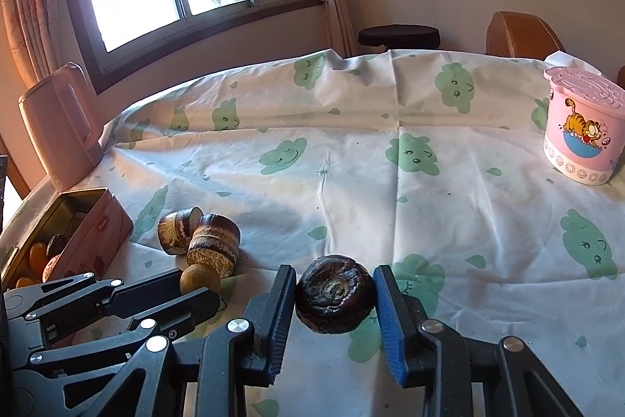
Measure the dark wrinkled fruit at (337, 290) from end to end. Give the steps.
True size ≈ 3.4 cm
Edge pixels: (308, 327), (359, 264)
Size in pixels = √((359 − 308)² + (327 − 264)²) = 81 px
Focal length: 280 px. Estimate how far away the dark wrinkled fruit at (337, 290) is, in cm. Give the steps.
Depth = focal length × true size / size in pixels = 280 × 3.4 / 81 = 11.8 cm
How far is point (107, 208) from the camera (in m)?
0.195
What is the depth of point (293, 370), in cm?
11.9
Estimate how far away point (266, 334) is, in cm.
7.4
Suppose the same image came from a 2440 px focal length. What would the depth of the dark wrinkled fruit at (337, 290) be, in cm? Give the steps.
Depth = focal length × true size / size in pixels = 2440 × 3.4 / 81 = 102.4 cm
